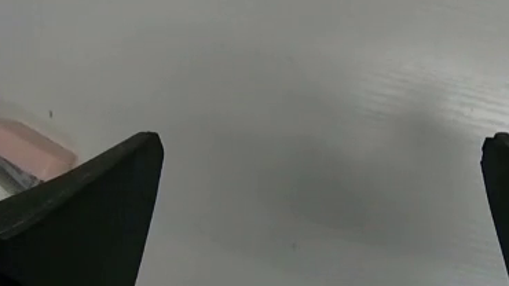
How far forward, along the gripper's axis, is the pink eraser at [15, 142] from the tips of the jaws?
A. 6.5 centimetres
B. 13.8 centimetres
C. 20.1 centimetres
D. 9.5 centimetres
D
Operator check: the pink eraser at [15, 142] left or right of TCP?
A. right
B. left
B
